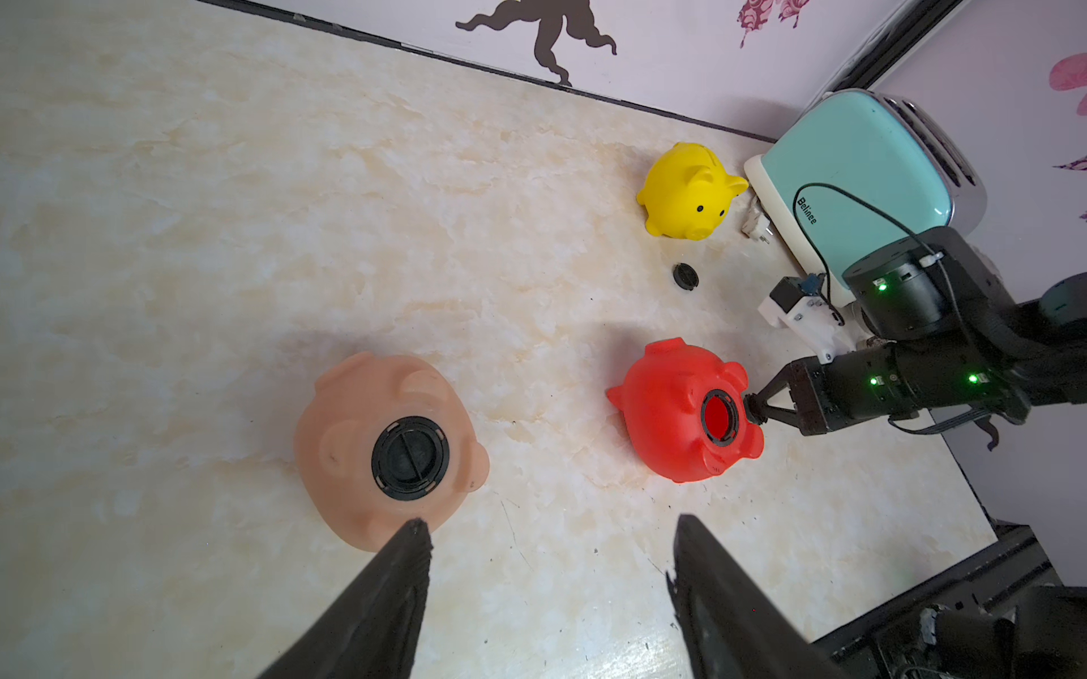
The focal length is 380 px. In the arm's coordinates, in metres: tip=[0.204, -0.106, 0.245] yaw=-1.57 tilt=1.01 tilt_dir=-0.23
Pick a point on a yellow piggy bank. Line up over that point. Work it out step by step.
Yellow piggy bank: at (688, 192)
Where the gripper would land: (444, 546)
Offset right in the picture ≈ 0.234 m
Offset up in the picture ≈ 0.348 m
Picture right, in the arm's axes = (cos(yaw), sin(yaw)) = (cos(-1.57), sin(-1.57)) = (0.001, -1.000)
Picture up, in the arm's axes = (-sin(yaw), cos(yaw)) = (1.000, 0.001)
Move = offset right · picture right + offset up · picture up = 0.234 · (0.001, -1.000) + 0.348 · (1.000, 0.001) = (0.348, -0.234) m
Target = tip + move = (0.204, -0.106) + (0.348, -0.234) = (0.552, -0.340) m
Distance to move = √(0.348² + (-0.234)²) = 0.419 m
Lined up before moving (within 0.02 m)? 0.419 ≥ 0.02, so no
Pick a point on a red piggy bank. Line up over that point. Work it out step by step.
Red piggy bank: at (677, 399)
Where the gripper would land: (444, 546)
Offset right in the picture ≈ 0.162 m
Offset up in the picture ≈ 0.097 m
Picture right, in the arm's axes = (cos(yaw), sin(yaw)) = (cos(-1.57), sin(-1.57)) = (0.001, -1.000)
Picture up, in the arm's axes = (-sin(yaw), cos(yaw)) = (1.000, 0.001)
Move = offset right · picture right + offset up · picture up = 0.162 · (0.001, -1.000) + 0.097 · (1.000, 0.001) = (0.097, -0.162) m
Target = tip + move = (0.204, -0.106) + (0.097, -0.162) = (0.301, -0.268) m
Distance to move = √(0.097² + (-0.162)²) = 0.189 m
Lined up before moving (within 0.02 m)? 0.189 ≥ 0.02, so no
